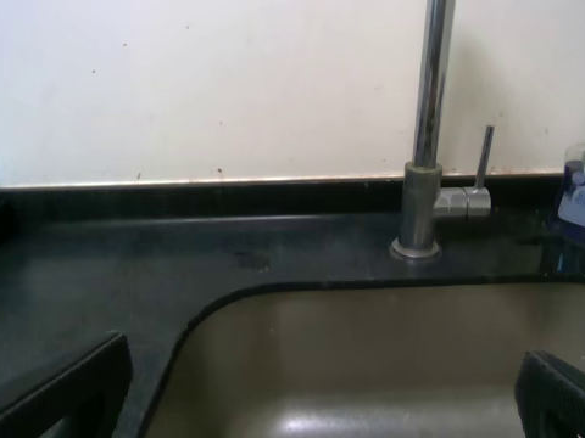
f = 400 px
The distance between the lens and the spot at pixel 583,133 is 45.2 cm.
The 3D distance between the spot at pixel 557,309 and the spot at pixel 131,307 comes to 40.5 cm.
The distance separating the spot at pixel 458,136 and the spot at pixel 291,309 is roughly 28.3 cm.
